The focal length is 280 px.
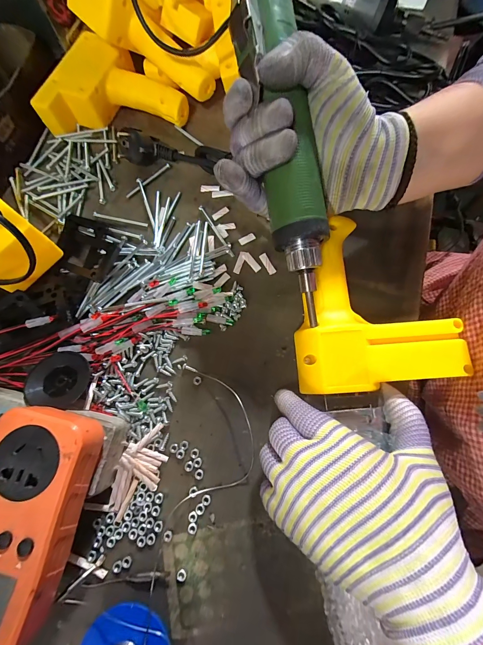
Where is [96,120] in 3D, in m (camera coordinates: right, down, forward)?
(-0.176, -0.244, 0.336)

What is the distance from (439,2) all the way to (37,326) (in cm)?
67.6

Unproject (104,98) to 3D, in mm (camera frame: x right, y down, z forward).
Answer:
(-161, -263, 325)

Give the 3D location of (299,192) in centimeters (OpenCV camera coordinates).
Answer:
(4.0, -9.0, 19.2)

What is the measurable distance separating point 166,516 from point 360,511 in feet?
0.489

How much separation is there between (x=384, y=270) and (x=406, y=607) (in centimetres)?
24.6

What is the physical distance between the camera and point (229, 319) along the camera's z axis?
26.2 centimetres

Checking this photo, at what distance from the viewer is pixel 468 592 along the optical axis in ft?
0.471

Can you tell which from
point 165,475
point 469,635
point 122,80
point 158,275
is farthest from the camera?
point 122,80

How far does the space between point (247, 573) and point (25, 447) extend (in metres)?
0.178

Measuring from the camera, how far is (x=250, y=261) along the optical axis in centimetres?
28.0

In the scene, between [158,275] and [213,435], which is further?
[158,275]

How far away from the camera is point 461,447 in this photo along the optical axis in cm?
19.6

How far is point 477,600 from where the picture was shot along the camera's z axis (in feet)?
0.465

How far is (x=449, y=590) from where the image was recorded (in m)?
0.142

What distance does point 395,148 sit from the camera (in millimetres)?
193

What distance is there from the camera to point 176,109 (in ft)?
1.041

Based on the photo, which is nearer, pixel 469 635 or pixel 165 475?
pixel 469 635

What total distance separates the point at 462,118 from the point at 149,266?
280mm

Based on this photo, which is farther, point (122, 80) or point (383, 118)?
point (122, 80)

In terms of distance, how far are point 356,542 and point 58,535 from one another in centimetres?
17.5

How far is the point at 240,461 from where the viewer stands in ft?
0.747

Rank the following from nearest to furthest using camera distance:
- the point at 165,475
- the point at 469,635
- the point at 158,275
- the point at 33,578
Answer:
the point at 469,635, the point at 33,578, the point at 165,475, the point at 158,275
